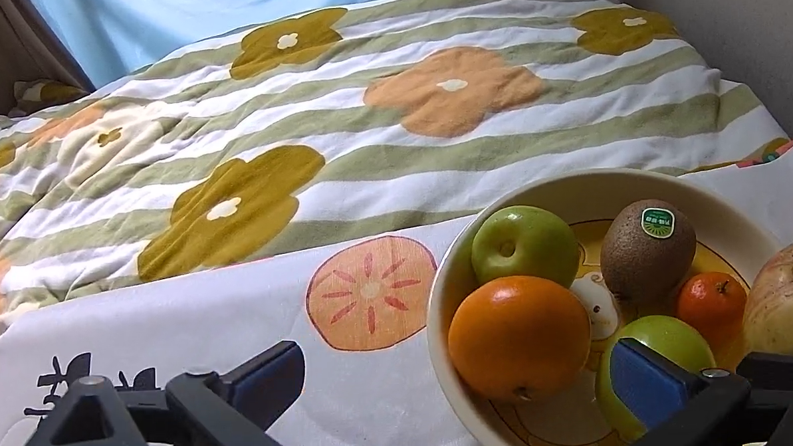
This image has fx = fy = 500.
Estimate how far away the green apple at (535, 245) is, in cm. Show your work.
True size ~ 5.4 cm
Endpoints: (471, 244), (579, 247)
Size in the image = sqrt((579 - 471)**2 + (247 - 244)**2) = 108 px
Distance from the camera = focal length * true size / size in the image = 500 * 5.4 / 108 = 25.0 cm
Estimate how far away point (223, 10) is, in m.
1.273
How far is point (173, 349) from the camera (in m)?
0.268
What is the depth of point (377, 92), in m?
0.806
